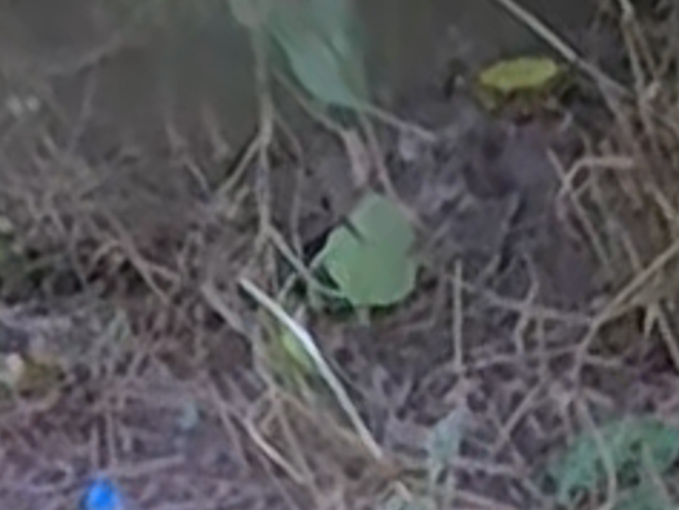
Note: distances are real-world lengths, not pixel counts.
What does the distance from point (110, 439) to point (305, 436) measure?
0.593 feet

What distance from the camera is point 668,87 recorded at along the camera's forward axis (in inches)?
61.30

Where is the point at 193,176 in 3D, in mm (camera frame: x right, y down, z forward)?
(-136, -73, 1744)

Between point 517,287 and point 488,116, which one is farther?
point 488,116

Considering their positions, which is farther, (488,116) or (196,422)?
(488,116)

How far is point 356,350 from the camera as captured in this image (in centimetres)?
147.4

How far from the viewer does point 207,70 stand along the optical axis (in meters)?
1.713

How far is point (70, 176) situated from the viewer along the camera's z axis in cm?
170.7

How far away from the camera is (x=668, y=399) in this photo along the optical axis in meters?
1.382

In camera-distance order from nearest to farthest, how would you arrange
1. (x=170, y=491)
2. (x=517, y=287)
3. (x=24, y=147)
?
(x=170, y=491) → (x=517, y=287) → (x=24, y=147)

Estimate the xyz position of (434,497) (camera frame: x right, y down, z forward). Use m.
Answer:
(0.067, 0.172, 1.304)

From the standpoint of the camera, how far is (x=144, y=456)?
140.0 centimetres

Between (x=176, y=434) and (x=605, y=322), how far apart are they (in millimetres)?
345

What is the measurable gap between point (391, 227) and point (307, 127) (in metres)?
0.105

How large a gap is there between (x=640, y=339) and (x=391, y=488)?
245 millimetres

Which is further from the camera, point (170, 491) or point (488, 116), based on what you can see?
point (488, 116)

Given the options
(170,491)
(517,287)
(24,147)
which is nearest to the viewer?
(170,491)

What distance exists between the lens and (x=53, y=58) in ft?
5.598

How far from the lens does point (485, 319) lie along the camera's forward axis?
148.7cm

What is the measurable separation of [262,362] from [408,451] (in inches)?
5.69

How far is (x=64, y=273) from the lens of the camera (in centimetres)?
150.9

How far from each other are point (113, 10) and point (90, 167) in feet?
0.475

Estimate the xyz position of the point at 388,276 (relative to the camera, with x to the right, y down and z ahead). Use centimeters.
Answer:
(3.7, 1.6, 140.4)
